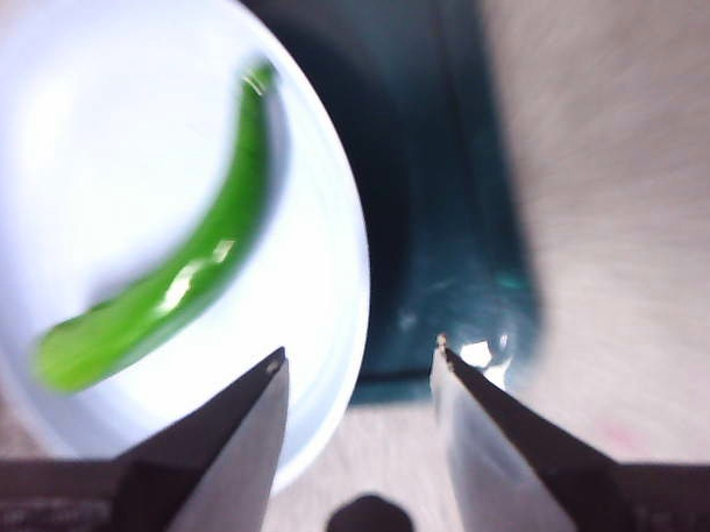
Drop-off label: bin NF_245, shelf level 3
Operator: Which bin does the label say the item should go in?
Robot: The label says it should go in bin NF_245.
Operator: Distance of the pepper at (178, 278) from the lens, in centimetres? Use a full sentence.
Robot: By my estimate, the pepper at (178, 278) is 19.1 cm from the camera.
Operator: is the camera less than 40 cm away from the spot at pixel (87, 45)
Robot: Yep
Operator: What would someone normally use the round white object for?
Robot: It is normally used for holding or serving food.
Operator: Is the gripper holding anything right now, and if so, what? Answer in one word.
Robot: Nothing
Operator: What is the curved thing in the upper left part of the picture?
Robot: It looks like a green toy or real pepper.
Operator: Roughly how much farther back than the spot at pixel (288, 9) is the spot at pixel (116, 268), in centimetres? Use a full sentence.
Robot: In this image, the spot at pixel (116, 268) is behind the spot at pixel (288, 9) by roughly 5.9 cm.
